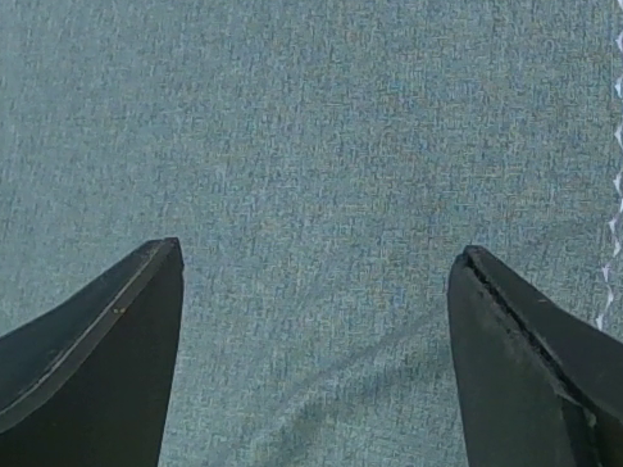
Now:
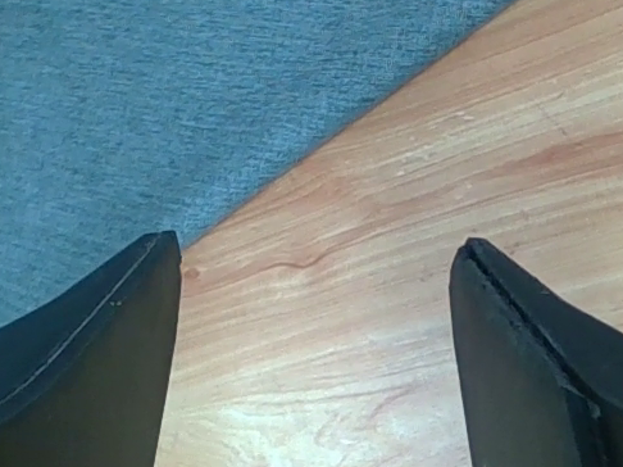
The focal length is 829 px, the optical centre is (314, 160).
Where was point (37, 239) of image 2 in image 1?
[94, 221]
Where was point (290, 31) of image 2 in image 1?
[297, 41]
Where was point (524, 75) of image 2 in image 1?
[470, 52]
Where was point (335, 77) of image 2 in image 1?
[331, 70]
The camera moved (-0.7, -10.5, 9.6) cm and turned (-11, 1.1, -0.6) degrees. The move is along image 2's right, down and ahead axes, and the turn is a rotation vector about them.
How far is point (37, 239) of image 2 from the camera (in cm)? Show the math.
Same point in image 1: (94, 221)
Lens distortion: small
With the camera's turn undone = (94, 221) rotated by (11, -1.1, 0.6) degrees = (76, 59)
Parallax in y = 59 - 239 = -180 px
Pixels from centre = 59 - 160 = -101 px
Depth = (focal length * move down - pixels from centre * move ahead) / parallax = (829 * (-10.5) - (-101) * 9.6) / (-180) = (-8704.5 - (-969.6)) / (-180) = -7734.9 / (-180) = 43.0 cm
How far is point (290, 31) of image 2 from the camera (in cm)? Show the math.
Same point in image 1: (297, 41)
Lens distortion: small
With the camera's turn undone = (297, 41) rotated by (11, -1.1, 0.6) degrees = (282, -129)
Parallax in y = -129 - 31 = -160 px
Pixels from centre = -129 - 160 = -289 px
Depth = (focal length * move down - pixels from centre * move ahead) / parallax = (829 * (-10.5) - (-289) * 9.6) / (-160) = (-8704.5 - (-2774.4)) / (-160) = -5930.1 / (-160) = 37.1 cm
